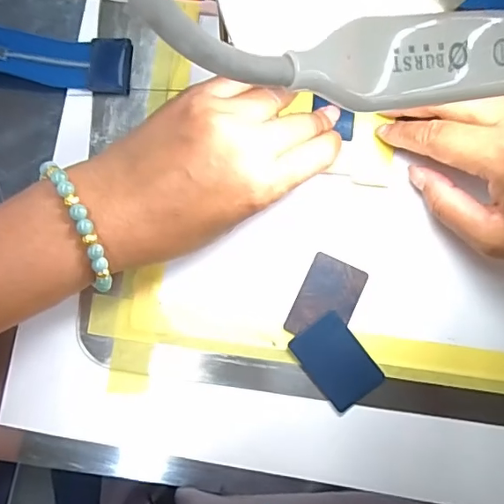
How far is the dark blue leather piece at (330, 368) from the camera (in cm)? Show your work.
Edge pixels: (308, 326), (363, 398)
Real span ≈ 5.3 cm
Span in pixels = √((363 − 308)² + (398 − 326)²) = 91 px
Focal length ≈ 500 px
Distance from the camera = focal length × real span ÷ span in pixels = 500 × 5.3 ÷ 91 = 29.1 cm
